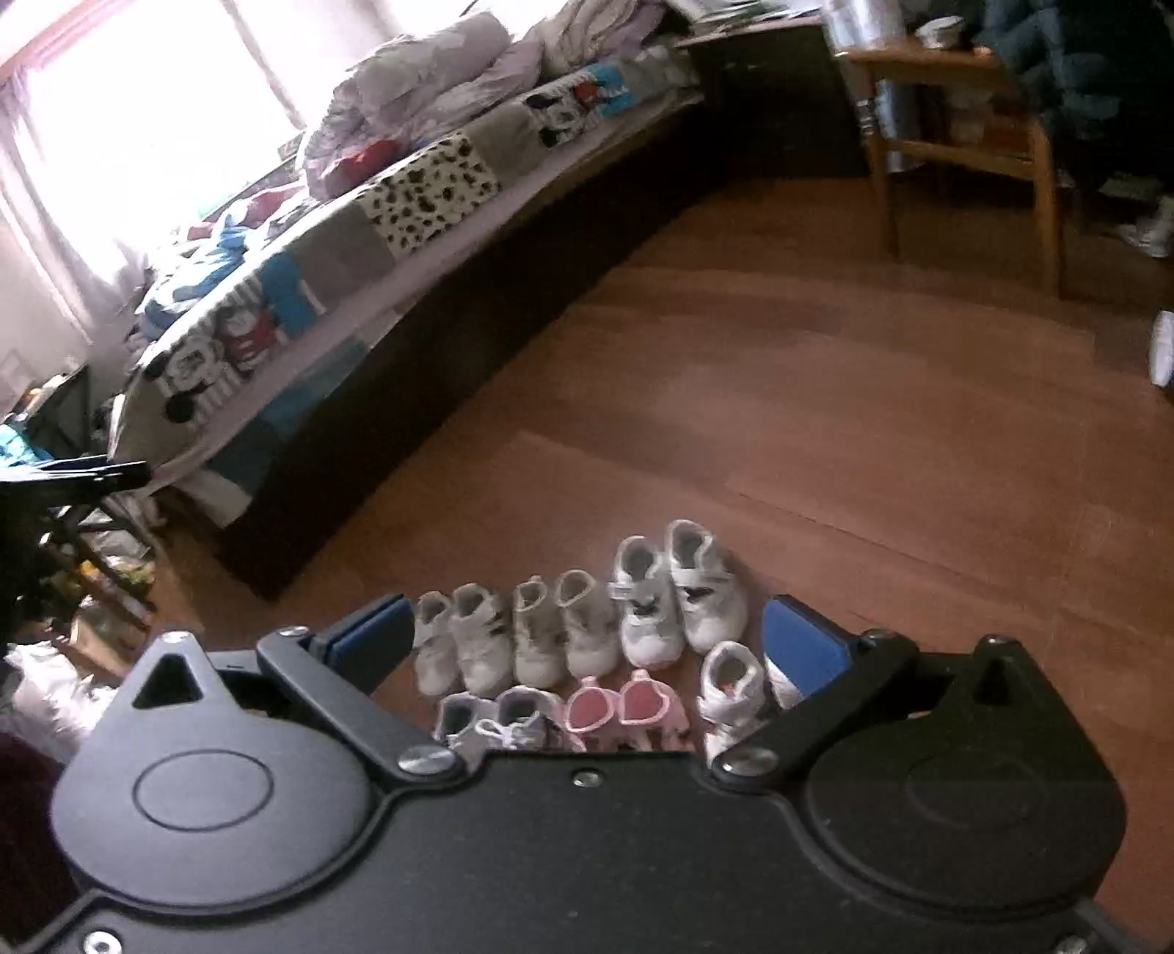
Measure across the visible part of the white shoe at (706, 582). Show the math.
Physical size ≈ 6.7 cm
Edges: (676, 590), (733, 576)
Size in pixels = √((733 − 676)² + (590 − 576)²) = 59 px
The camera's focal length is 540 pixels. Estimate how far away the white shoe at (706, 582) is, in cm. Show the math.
Depth = focal length × physical size ÷ size in pixels = 540 × 6.7 ÷ 59 = 61.3 cm
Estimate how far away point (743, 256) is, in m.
1.168
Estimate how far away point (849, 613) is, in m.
0.535
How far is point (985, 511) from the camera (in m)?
0.532
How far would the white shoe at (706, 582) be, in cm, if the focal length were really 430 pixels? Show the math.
Depth = focal length × physical size ÷ size in pixels = 430 × 6.7 ÷ 59 = 48.8 cm
